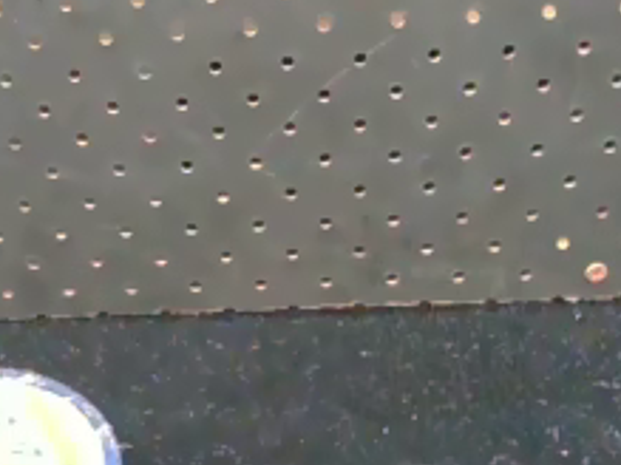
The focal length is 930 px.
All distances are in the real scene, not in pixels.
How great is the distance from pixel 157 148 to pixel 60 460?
0.126 m

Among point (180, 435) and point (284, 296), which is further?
point (284, 296)

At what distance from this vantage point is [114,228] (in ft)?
1.172

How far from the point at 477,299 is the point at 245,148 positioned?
0.110 meters

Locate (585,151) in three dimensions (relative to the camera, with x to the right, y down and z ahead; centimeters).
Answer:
(9.7, -2.9, 35.3)

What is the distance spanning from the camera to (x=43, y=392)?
249 mm

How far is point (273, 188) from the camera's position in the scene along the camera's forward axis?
1.158ft

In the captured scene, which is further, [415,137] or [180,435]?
[415,137]

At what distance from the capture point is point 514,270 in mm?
373

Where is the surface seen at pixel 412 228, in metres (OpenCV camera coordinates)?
(0.037, -0.002, 0.363)

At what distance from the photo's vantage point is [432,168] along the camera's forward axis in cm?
35.2

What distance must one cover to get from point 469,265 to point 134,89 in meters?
0.144

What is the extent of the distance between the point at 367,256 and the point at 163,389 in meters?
0.094

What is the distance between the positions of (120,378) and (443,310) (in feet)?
0.425

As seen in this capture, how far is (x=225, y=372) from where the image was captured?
1.142 ft

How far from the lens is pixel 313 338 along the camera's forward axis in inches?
14.35

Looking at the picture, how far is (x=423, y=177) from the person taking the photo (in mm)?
354

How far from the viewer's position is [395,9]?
325 mm

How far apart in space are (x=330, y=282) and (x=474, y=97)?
0.293ft

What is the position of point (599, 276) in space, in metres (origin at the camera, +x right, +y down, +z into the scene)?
(0.108, 0.017, 0.377)

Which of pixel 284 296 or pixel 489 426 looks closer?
pixel 489 426

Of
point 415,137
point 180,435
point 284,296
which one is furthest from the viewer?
point 284,296

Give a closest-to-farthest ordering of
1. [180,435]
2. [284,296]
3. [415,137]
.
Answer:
[180,435], [415,137], [284,296]
